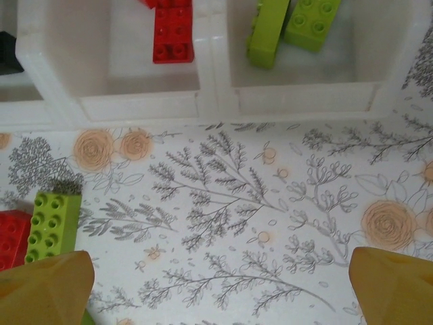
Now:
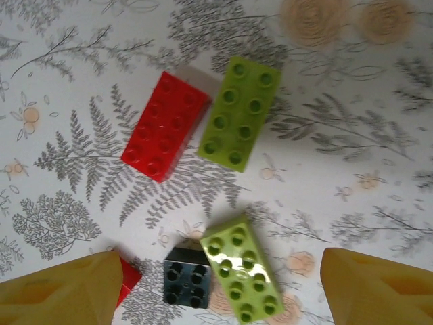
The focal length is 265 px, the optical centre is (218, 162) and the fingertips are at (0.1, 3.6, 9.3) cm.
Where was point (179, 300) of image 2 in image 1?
out of view
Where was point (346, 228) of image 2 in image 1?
[149, 292]
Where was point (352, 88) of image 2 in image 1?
[127, 191]
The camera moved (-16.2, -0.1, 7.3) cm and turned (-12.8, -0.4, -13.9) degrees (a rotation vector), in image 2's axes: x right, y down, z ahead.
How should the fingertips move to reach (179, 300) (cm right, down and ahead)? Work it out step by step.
Same point in image 1: out of view, so can't triangulate
Depth: about 17.4 cm
Right of the camera = (x - centre x) * depth / focal length = (179 - 218) * 17.4 / 265 = -2.6 cm
Down from the camera = (y - centre y) * depth / focal length = (300 - 162) * 17.4 / 265 = 9.1 cm
Offset = (right, down, depth) - fingertips = (-2.6, 9.1, 17.4) - (0.1, 3.6, 9.3) = (-2.7, 5.5, 8.1) cm
If I closed now, would that point be between the fingertips? no
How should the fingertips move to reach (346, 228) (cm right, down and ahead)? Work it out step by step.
Same point in image 1: (149, 292)
Lens distortion: small
Corrected for the turn = (149, 292) rotated by (12.8, 0.4, 13.9) degrees = (136, 207)
Disparity in x = 136 - 346 = -210 px
Pixels from centre = 136 - 218 = -82 px
Depth = (focal length * move right - pixels from centre * move ahead) / disparity = (265 * (-16.2) - (-82) * 7.3) / (-210) = (-4293 - (-598.6)) / (-210) = -3694.4 / (-210) = 17.6 cm
Right of the camera = (x - centre x) * depth / focal length = (346 - 218) * 17.6 / 265 = 8.5 cm
Down from the camera = (y - centre y) * depth / focal length = (228 - 162) * 17.6 / 265 = 4.4 cm
Offset = (right, down, depth) - fingertips = (8.5, 4.4, 17.6) - (0.1, 3.6, 9.3) = (8.4, 0.8, 8.3) cm
If I closed now, would that point be between the fingertips? no
